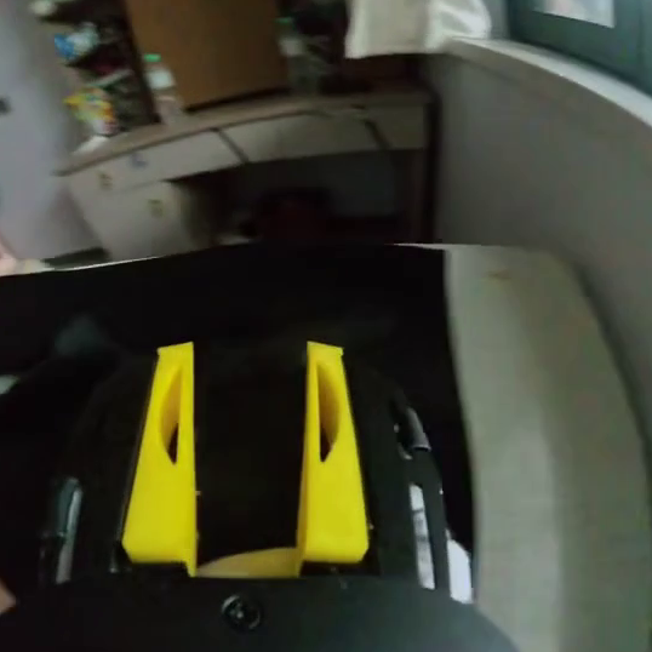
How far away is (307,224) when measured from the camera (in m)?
1.669

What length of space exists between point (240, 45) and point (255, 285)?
105.9cm

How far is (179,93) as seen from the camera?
3.305ft

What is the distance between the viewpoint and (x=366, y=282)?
36.8cm

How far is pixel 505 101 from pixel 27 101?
2255mm

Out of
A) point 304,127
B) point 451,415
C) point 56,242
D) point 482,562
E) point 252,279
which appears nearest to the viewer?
point 482,562

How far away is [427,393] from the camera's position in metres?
0.279

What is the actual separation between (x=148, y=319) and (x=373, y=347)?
0.828 feet

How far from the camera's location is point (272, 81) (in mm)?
1009

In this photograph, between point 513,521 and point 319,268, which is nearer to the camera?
point 513,521

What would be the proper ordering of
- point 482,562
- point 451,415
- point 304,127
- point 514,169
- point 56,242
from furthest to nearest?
point 56,242
point 304,127
point 514,169
point 451,415
point 482,562

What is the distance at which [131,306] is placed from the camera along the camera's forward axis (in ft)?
1.239

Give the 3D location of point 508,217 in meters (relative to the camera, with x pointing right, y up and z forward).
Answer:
(0.356, 0.206, 0.604)

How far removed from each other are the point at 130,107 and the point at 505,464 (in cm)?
175.2

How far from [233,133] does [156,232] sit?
22.02 inches

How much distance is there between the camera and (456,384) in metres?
0.282

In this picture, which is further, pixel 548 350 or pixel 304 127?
pixel 304 127

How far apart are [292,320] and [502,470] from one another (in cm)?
23.0

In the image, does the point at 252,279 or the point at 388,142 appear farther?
the point at 388,142

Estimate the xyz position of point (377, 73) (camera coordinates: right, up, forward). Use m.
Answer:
(0.217, 0.859, 1.007)

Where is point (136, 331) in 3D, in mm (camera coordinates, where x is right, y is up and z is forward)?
(-213, -4, 345)

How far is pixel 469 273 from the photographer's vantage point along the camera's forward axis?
1.211 feet

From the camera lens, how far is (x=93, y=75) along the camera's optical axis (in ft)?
3.553
